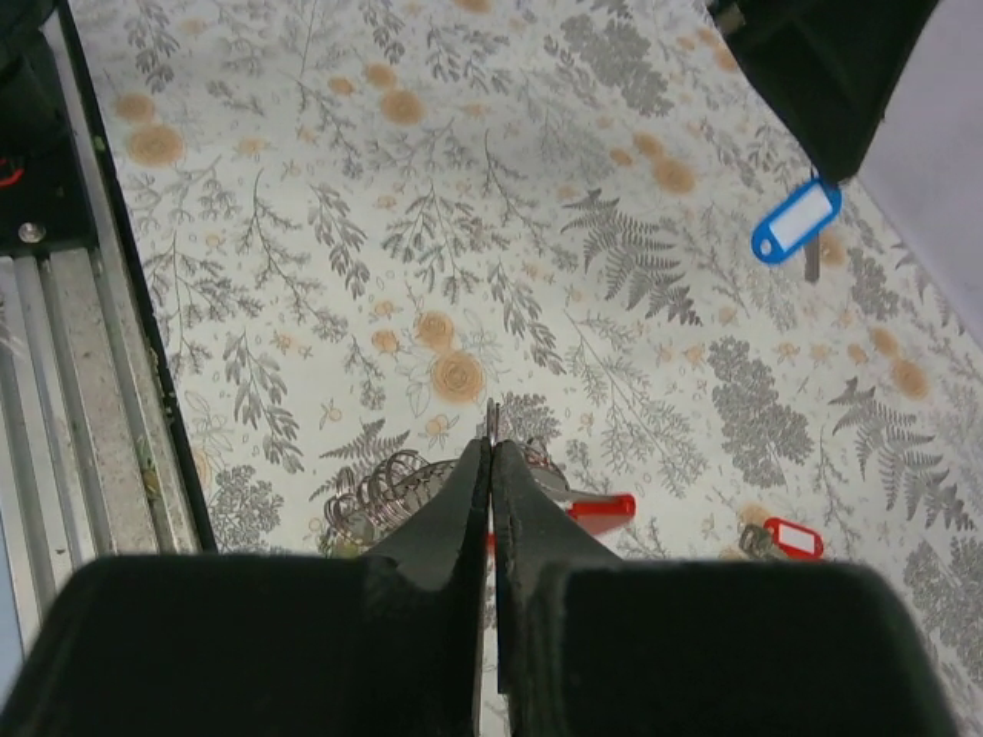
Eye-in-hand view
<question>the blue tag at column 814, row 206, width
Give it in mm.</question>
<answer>21 millimeters</answer>
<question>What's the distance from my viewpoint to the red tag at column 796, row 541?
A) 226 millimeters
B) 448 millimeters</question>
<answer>B</answer>
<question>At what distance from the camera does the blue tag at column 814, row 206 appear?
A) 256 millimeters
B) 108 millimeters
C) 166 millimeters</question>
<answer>A</answer>
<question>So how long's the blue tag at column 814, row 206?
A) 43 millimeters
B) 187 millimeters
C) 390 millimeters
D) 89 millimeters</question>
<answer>A</answer>
